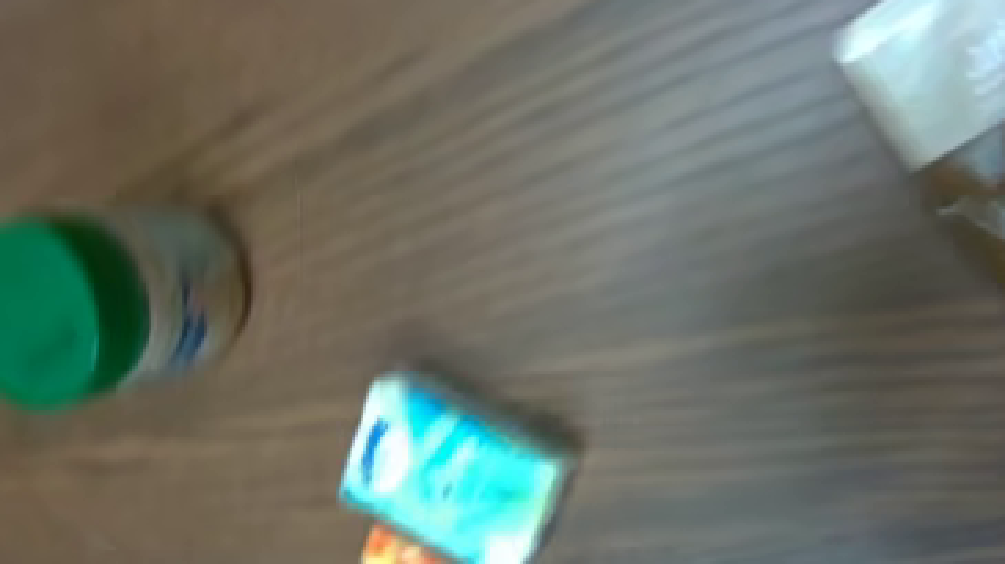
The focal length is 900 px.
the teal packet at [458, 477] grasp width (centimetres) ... 5
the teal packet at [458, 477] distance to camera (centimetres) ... 31
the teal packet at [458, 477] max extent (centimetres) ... 8
